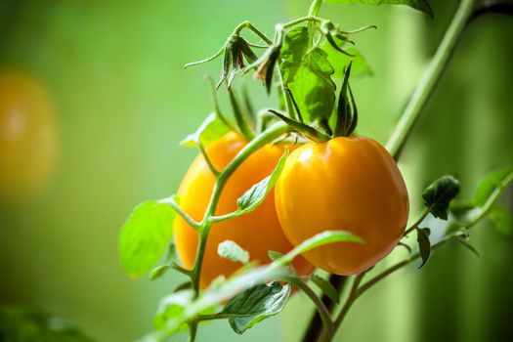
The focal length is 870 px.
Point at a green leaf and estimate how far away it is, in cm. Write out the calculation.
Position in the image: (308, 74)
Edge pixels: (292, 28), (322, 117)
Apparent span = sqrt((322 - 292)^2 + (117 - 28)^2) = 94 px
Actual span: about 4.0 cm
Distance from the camera = focal length * actual span / apparent span = 870 * 4.0 / 94 = 37.0 cm
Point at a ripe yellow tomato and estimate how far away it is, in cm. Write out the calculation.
Position in the image: (235, 229)
Edge pixels: (231, 133), (231, 272)
Apparent span = 272 - 133 = 139 px
Actual span: about 6.5 cm
Distance from the camera = focal length * actual span / apparent span = 870 * 6.5 / 139 = 40.7 cm
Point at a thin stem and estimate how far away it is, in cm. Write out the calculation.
Position in the image: (219, 189)
Edge pixels: (193, 288), (279, 122)
Apparent span = sqrt((279 - 193)^2 + (288 - 122)^2) = 187 px
Actual span: about 8.3 cm
Distance from the camera = focal length * actual span / apparent span = 870 * 8.3 / 187 = 38.6 cm
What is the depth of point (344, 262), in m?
0.36
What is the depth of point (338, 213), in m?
0.35
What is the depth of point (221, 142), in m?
0.42
